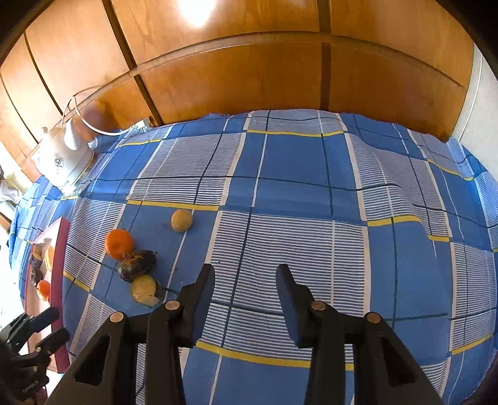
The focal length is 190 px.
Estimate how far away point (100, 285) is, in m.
0.202
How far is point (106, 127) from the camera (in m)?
0.417
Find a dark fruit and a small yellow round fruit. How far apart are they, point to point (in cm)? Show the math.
Dark fruit: pixel (139, 262), depth ≈ 17.3 cm
Small yellow round fruit: pixel (182, 220), depth ≈ 21.8 cm
Offset in the image plane ≈ 5.6 cm
Depth offset = 21.8 − 17.3 = 4.5 cm
Distance = √(offset in the image plane² + depth offset²) = √(5.6² + 4.5²) = 7.2 cm
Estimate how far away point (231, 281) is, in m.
0.185
